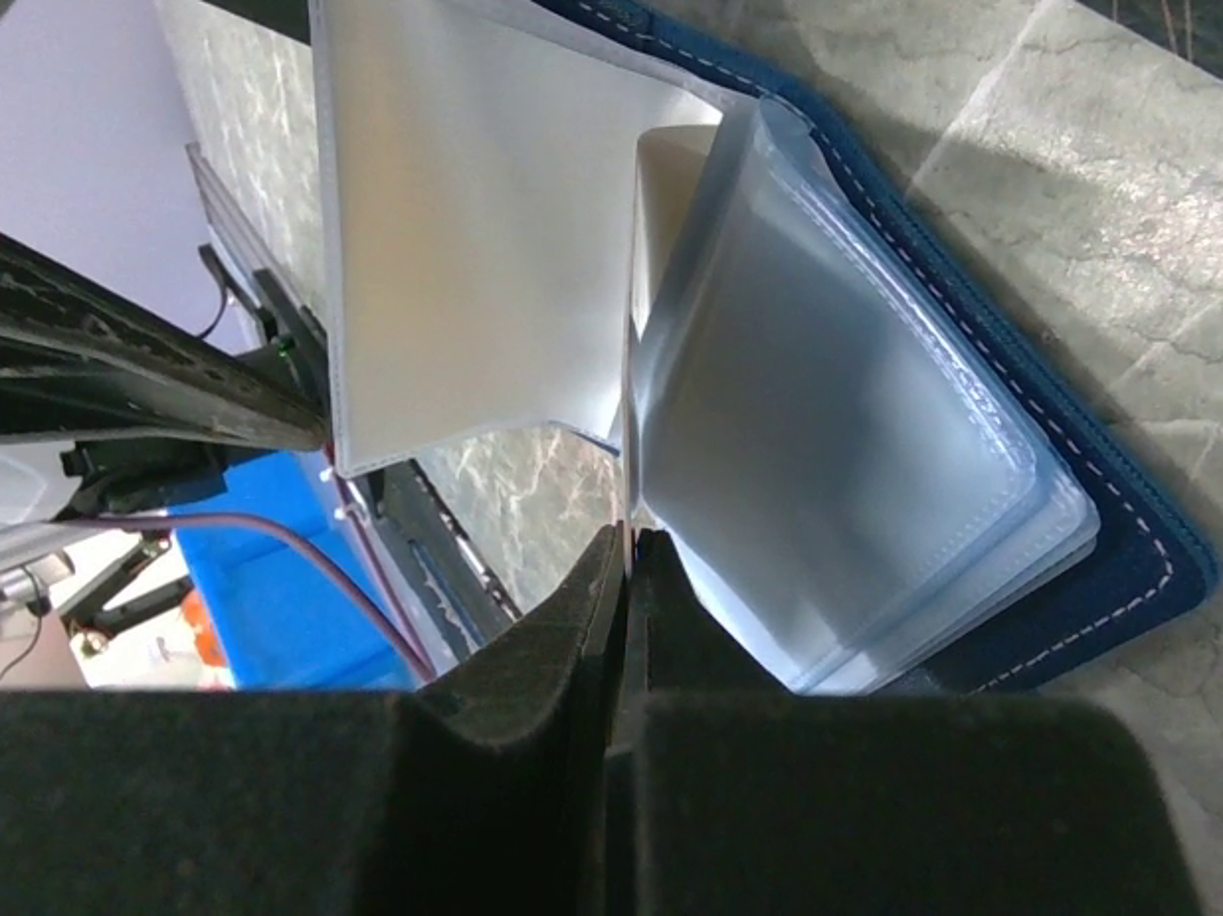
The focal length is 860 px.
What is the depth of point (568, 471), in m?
0.24
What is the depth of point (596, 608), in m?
0.10
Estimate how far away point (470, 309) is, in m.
0.15
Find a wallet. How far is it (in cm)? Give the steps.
Location: (901, 521)
Edge pixels: (321, 153), (1214, 587)
Size in the image = sqrt((1214 - 321)^2 + (587 - 153)^2) = 993 px
True size: about 13.1 cm
Distance = focal length * true size / size in the image = 860 * 13.1 / 993 = 11.3 cm
